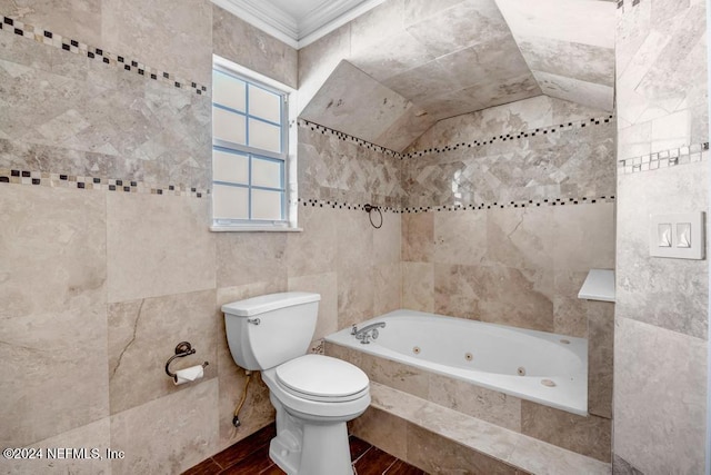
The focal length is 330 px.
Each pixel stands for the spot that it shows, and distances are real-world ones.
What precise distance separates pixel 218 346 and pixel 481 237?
208 cm

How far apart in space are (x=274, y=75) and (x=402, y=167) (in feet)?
4.82

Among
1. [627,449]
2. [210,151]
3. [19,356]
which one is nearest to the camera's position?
[627,449]

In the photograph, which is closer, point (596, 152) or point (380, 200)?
point (596, 152)

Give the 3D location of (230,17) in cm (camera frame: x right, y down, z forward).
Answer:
(-71, -125, 187)

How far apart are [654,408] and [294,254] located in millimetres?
1838

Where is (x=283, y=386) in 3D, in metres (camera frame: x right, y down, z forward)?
(-0.35, 0.73, 1.61)

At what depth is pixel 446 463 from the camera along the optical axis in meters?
1.59

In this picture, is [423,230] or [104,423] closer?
[104,423]

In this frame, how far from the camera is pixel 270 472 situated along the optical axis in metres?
1.70

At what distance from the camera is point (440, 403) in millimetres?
1820

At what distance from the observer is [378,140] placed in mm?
2830

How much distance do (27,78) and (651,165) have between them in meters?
2.18

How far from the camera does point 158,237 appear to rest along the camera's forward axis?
5.24ft

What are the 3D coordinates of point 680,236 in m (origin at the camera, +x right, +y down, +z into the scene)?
(0.88, 0.00, 0.89)

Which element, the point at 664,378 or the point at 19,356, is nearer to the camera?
the point at 664,378

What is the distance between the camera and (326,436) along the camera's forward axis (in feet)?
5.20

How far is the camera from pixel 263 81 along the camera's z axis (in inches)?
82.2

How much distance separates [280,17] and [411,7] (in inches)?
34.1

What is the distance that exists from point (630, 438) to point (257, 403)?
5.93 ft

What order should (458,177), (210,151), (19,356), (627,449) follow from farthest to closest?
(458,177)
(210,151)
(19,356)
(627,449)

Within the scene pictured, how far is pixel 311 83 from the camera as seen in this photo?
7.12 ft

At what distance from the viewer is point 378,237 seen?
2885 millimetres
